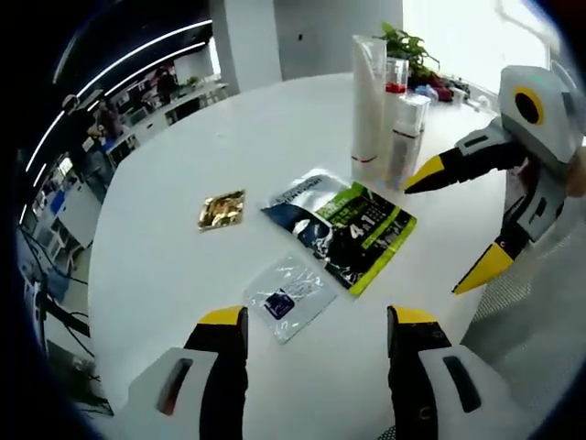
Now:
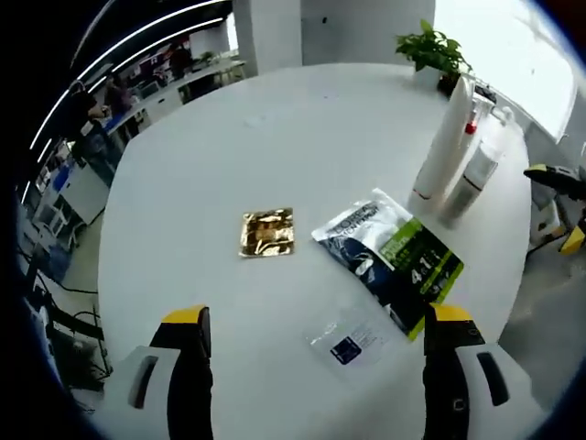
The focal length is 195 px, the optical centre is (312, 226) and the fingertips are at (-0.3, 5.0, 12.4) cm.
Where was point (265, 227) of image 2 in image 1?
[221, 205]
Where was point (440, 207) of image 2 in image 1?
[384, 171]
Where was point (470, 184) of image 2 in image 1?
[401, 136]
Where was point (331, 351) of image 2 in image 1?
[265, 305]
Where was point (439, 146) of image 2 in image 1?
[360, 107]
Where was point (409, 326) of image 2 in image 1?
[352, 281]
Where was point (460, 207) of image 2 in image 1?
[401, 164]
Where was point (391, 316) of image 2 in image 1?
[330, 270]
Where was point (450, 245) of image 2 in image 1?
[398, 203]
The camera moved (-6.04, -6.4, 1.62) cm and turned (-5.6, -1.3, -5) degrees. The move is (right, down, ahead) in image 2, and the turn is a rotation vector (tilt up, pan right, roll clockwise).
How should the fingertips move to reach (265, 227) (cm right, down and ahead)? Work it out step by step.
Same point in image 1: (221, 205)
Lens distortion: small
With the camera's turn undone = (221, 205) rotated by (5.6, 1.3, 5) degrees = (228, 178)
Shift in y = 178 − 227 = -49 px
Pixels from centre = 178 − 226 = -48 px
Depth = (focal length × move down − pixels from centre × move ahead) ÷ shift = (195 × (-6.4) − (-48) × 1.62) ÷ (-49) = (-1248 − (-77.76)) ÷ (-49) = -1170.24 ÷ (-49) = 23.9 cm
Right of the camera ≈ -5.9 cm
Down from the camera ≈ 0.2 cm
From the fingertips = (right, down, depth) − fingertips = (-5.9, 0.2, 23.9) − (-0.3, 5.0, 12.4) = (-5.6, -4.8, 11.5) cm
Between the fingers? no
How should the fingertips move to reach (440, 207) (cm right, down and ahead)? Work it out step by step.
Same point in image 1: (384, 171)
Lens distortion: significant, but it mostly cancels in the depth
With the camera's turn undone = (384, 171) rotated by (5.6, 1.3, 5) degrees = (397, 156)
Shift in y = 156 − 207 = -51 px
Pixels from centre = 156 − 226 = -70 px
Depth = (focal length × move down − pixels from centre × move ahead) ÷ shift = (195 × (-6.4) − (-70) × 1.62) ÷ (-51) = (-1248 − (-113.4)) ÷ (-51) = -1134.6 ÷ (-51) = 22.2 cm
Right of the camera ≈ 17.4 cm
Down from the camera ≈ -2.5 cm
From the fingertips = (right, down, depth) − fingertips = (17.4, -2.5, 22.2) − (-0.3, 5.0, 12.4) = (17.7, -7.5, 9.8) cm
Between the fingers? no
